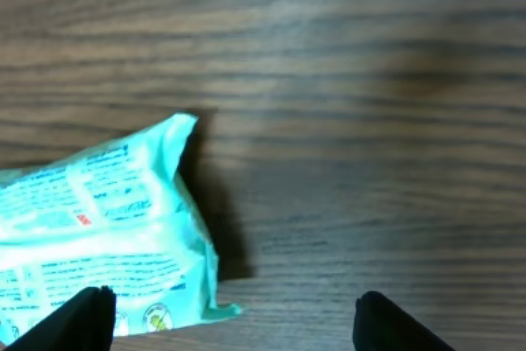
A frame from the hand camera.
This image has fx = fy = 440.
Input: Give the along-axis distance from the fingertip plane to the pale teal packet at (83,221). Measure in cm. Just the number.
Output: 5.9
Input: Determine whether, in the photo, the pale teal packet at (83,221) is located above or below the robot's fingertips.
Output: above
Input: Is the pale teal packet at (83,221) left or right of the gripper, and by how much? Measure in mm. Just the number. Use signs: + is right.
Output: -54
